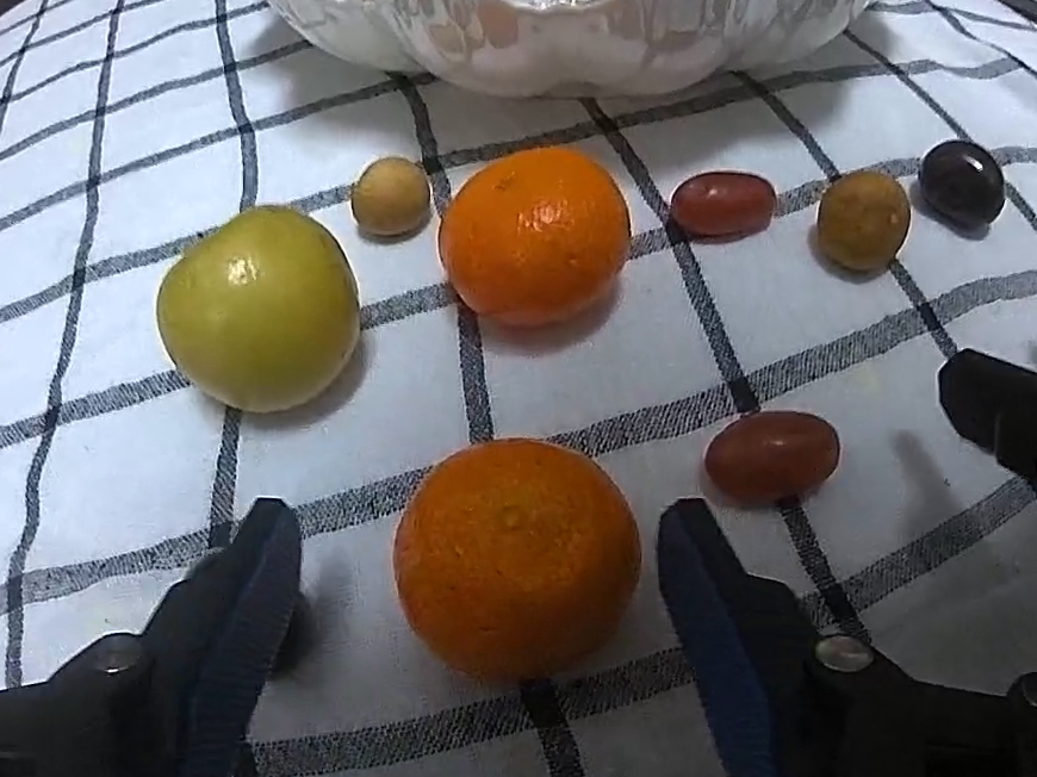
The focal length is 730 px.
If you faced the camera, which of your ears, left or right, would be nearer to the green apple? -> Right.
Of the two sideways gaps around the green apple, is the gap to the left border the smaller one? -> Yes.
